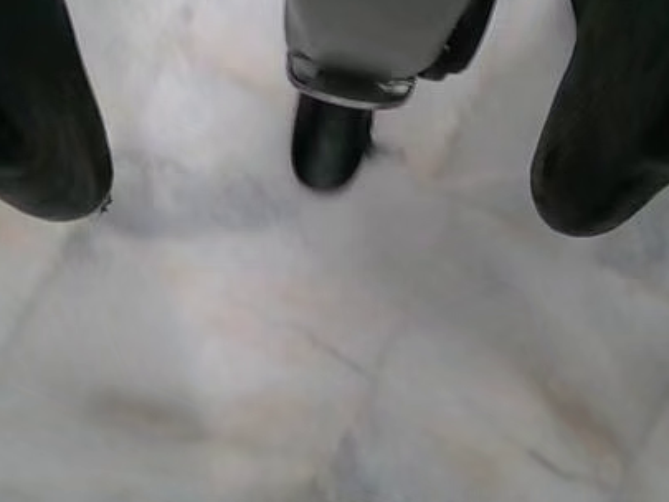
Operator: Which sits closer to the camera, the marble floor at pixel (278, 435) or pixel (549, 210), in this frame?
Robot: Pixel (549, 210).
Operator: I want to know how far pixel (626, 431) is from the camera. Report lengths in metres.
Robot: 0.625 m.
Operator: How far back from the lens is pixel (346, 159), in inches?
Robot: 22.8 in.
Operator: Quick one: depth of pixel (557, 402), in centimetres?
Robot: 61.8 cm.
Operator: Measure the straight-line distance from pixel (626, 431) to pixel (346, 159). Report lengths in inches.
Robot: 14.5 in.
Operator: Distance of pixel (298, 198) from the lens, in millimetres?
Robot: 592 mm.
